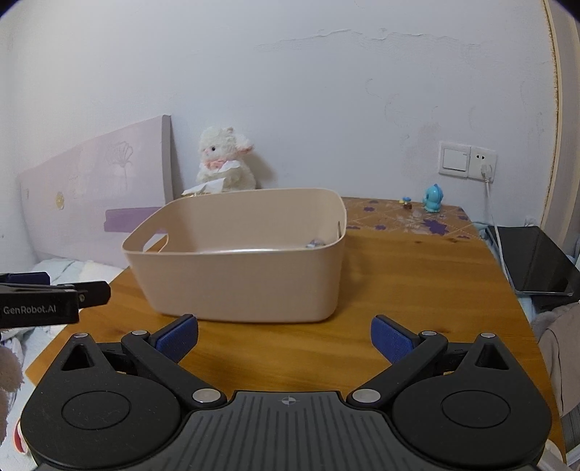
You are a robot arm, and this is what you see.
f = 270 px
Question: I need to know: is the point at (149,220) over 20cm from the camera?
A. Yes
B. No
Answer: A. Yes

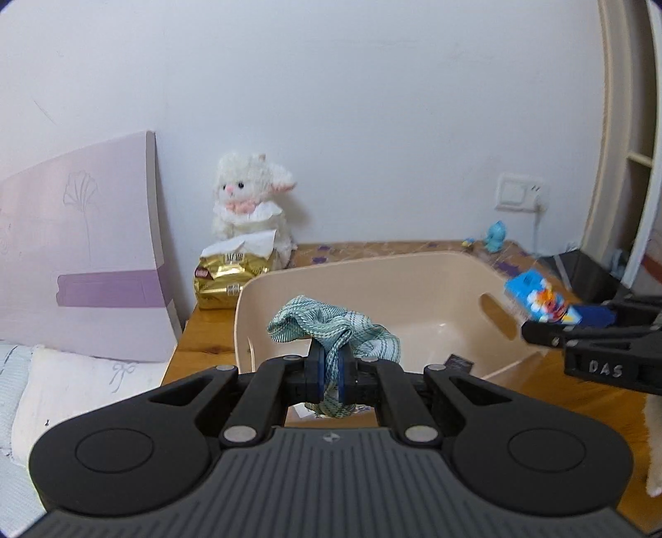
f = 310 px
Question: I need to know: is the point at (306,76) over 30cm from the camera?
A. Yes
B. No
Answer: A. Yes

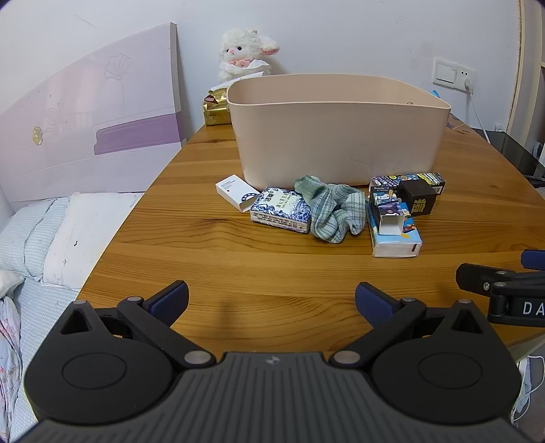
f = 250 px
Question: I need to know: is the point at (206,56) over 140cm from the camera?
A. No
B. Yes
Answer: A. No

